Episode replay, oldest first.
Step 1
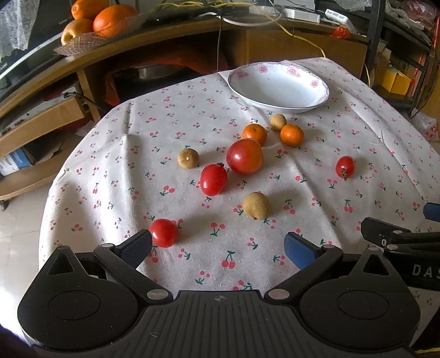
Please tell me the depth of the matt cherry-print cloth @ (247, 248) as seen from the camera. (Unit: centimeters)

19.0 centimeters

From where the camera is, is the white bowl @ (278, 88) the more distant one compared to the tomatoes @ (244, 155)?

yep

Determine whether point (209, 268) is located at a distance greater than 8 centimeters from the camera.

yep

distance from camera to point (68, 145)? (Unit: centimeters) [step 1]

52.9 centimeters

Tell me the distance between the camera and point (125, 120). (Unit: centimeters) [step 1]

32.5 centimeters

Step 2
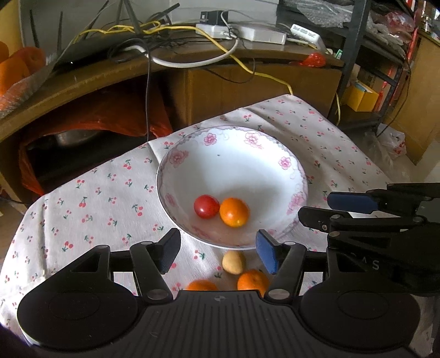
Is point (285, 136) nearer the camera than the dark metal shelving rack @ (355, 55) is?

yep

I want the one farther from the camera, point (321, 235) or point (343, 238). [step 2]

point (321, 235)

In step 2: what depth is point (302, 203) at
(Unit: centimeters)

21.8 centimeters

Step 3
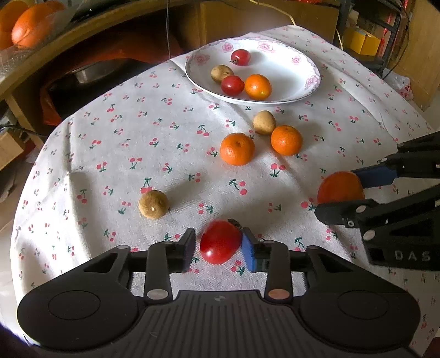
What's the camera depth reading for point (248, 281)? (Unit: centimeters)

14.9 centimeters

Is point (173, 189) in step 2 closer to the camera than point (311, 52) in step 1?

yep

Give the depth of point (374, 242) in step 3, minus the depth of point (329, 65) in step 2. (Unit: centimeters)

-32.7 centimeters

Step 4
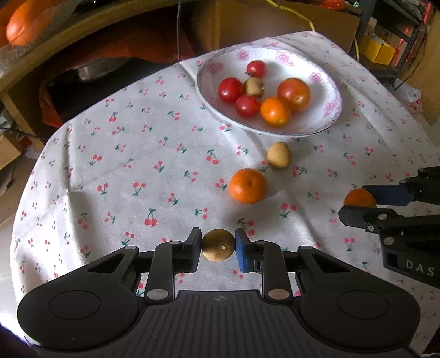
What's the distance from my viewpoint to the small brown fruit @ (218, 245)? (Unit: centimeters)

13.5 centimeters

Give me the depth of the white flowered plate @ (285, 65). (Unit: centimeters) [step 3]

26.2 centimeters

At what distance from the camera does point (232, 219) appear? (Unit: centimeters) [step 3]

17.3 centimeters

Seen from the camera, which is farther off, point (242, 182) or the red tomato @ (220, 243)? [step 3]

point (242, 182)

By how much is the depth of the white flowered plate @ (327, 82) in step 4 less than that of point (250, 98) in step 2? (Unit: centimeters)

16.8 centimeters

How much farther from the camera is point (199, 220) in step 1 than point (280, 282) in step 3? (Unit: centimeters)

14.4 centimeters

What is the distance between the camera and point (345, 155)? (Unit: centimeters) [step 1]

24.8 centimeters

